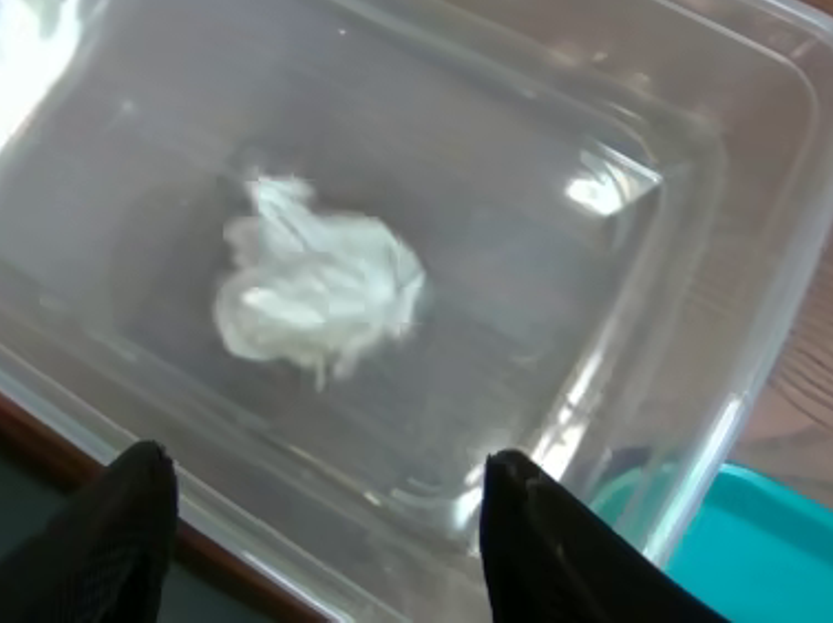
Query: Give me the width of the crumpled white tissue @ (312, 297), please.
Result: 0.072 m
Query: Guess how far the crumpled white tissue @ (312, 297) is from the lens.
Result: 0.254 m
